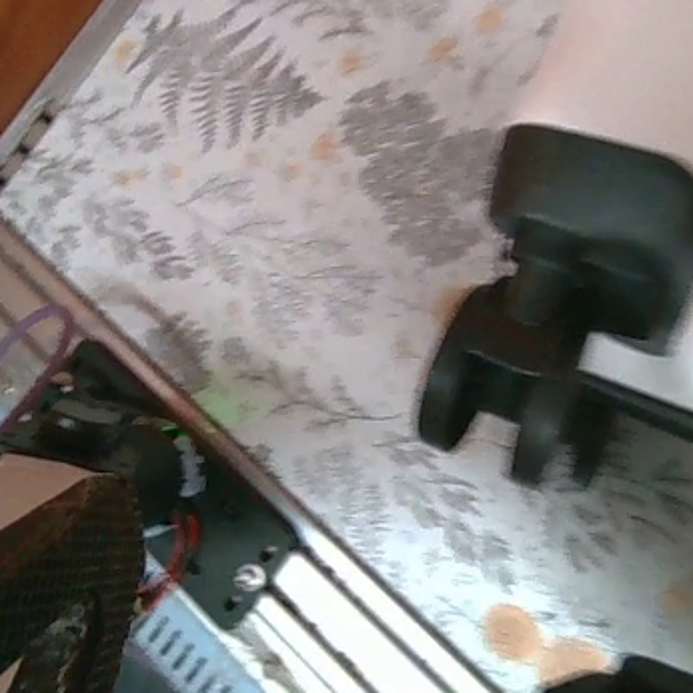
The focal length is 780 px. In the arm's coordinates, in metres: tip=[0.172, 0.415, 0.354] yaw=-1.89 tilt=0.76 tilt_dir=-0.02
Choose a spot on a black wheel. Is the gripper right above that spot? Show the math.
Black wheel: pixel (549, 403)
Going straight down, the gripper lands at: (615, 455)
Gap right in the image ≈ -0.006 m
Gap up in the image ≈ 0.019 m
Image right, in the arm's axes = (cos(yaw), sin(yaw)) = (cos(-1.89), sin(-1.89)) = (-0.314, -0.949)
Image up, in the arm's axes = (-sin(yaw), cos(yaw)) = (0.949, -0.314)
Move = gap right * image right + gap up * image up = -0.006 * (-0.314, -0.949) + 0.019 * (0.949, -0.314) = (0.020, 0.000) m
Target = tip + move = (0.172, 0.415) + (0.020, 0.000) = (0.192, 0.415) m
Length of the move = sqrt(0.020^2 + 0.000^2) = 0.02000 m
Lined up (within 0.02 m)? 0.02000 >= 0.02, so no
